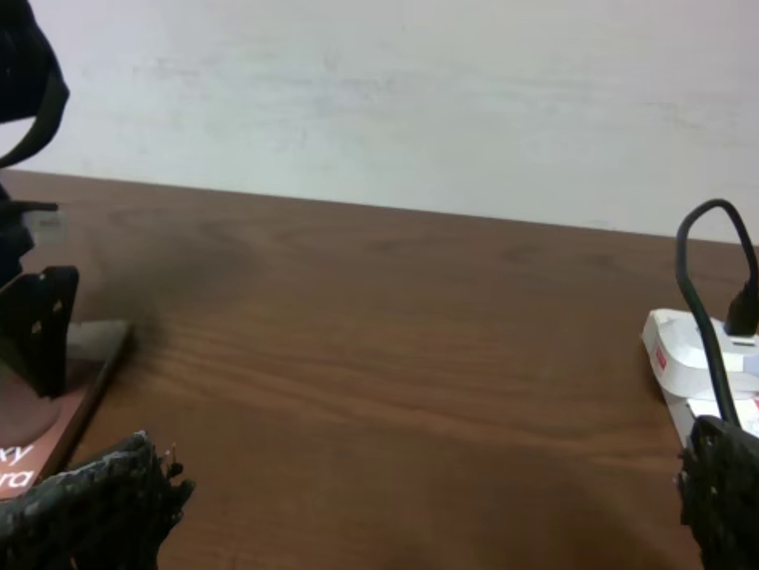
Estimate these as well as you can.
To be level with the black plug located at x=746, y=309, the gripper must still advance 8.8 in.
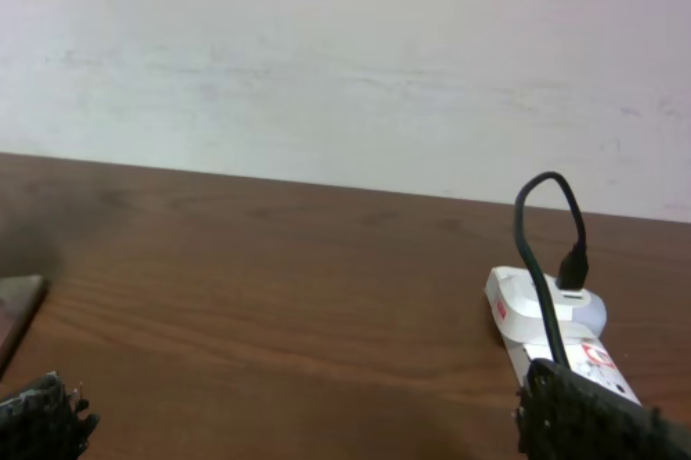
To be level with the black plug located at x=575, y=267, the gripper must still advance 8.7 in.
